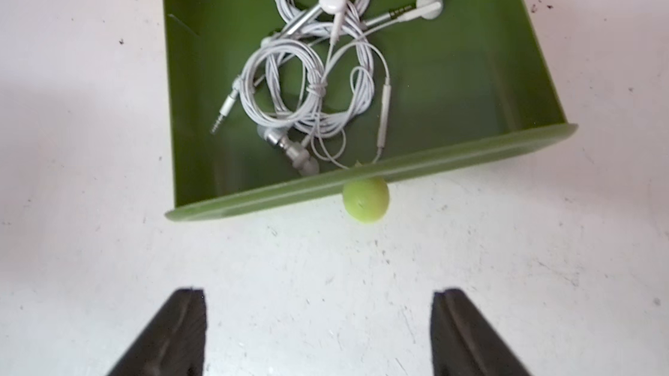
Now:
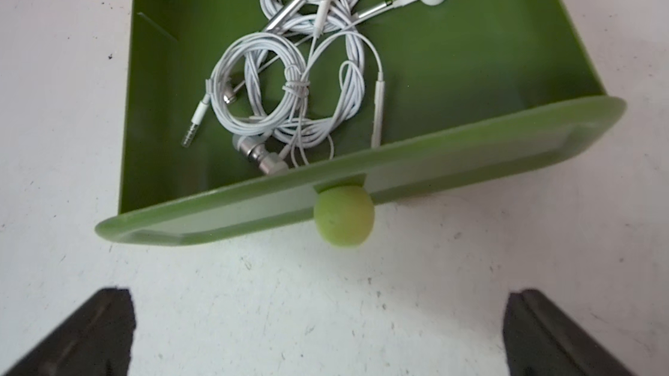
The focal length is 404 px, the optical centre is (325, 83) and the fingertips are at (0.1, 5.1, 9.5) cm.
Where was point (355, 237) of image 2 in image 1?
[375, 215]
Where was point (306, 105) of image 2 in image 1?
[322, 100]
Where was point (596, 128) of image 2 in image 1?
[555, 140]
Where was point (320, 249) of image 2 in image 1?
[335, 219]
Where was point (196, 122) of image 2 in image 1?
[224, 113]
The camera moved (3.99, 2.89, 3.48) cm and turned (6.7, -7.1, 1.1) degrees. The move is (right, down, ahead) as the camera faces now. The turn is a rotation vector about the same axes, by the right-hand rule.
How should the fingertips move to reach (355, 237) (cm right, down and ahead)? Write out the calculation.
Same point in image 1: (375, 215)
Lens distortion: small
Corrected for the turn = (375, 215) rotated by (-6.7, 7.1, -1.1) degrees = (434, 272)
Disparity in x = 434 - 355 = 79 px
Pixels from centre = 434 - 325 = 109 px
Depth = (focal length * move right - pixels from centre * move ahead) / disparity = (404 * 3.99 - 109 * 3.48) / 79 = (1611.96 - 379.32) / 79 = 1232.64 / 79 = 15.6 cm
Right of the camera: about 1.2 cm
Down from the camera: about 5.6 cm
From the fingertips = (right, down, depth) - fingertips = (1.2, 5.6, 15.6) - (0.1, 5.1, 9.5) = (1.1, 0.5, 6.1) cm
Between the fingers? no
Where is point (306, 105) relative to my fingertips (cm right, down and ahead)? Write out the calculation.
Same point in image 1: (322, 100)
Lens distortion: small
Corrected for the turn = (322, 100) rotated by (-6.7, 7.1, -1.1) degrees = (373, 148)
Disparity in x = 373 - 306 = 67 px
Pixels from centre = 373 - 325 = 48 px
Depth = (focal length * move right - pixels from centre * move ahead) / disparity = (404 * 3.99 - 48 * 3.48) / 67 = (1611.96 - 167.04) / 67 = 1444.92 / 67 = 21.6 cm
Right of the camera = (x - centre x) * depth / focal length = (306 - 325) * 21.6 / 404 = -1.0 cm
Down from the camera = (y - centre y) * depth / focal length = (105 - 83) * 21.6 / 404 = 1.2 cm
From the fingertips = (right, down, depth) - fingertips = (-1.0, 1.2, 21.6) - (0.1, 5.1, 9.5) = (-1.1, -3.9, 12.1) cm
Between the fingers? no
